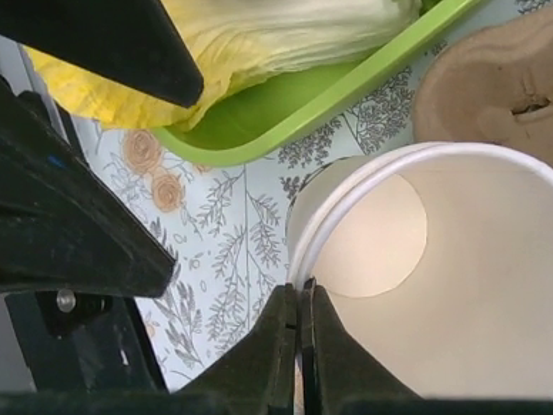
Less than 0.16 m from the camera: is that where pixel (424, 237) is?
no
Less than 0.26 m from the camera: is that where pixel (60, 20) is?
yes
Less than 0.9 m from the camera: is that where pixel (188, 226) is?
yes
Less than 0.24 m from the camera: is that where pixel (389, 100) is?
no
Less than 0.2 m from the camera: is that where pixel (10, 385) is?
no
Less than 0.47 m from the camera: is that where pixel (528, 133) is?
yes
